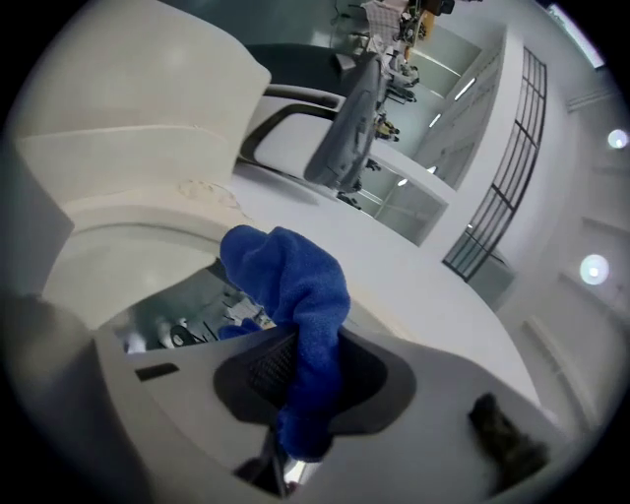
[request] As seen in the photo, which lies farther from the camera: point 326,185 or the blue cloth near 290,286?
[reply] point 326,185
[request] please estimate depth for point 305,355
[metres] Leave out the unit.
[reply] 0.079
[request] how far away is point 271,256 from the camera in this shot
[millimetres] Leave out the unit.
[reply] 106
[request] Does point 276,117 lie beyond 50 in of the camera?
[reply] Nope.
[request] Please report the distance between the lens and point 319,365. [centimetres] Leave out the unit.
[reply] 7.7
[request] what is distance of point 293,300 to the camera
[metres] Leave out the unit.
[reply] 0.096
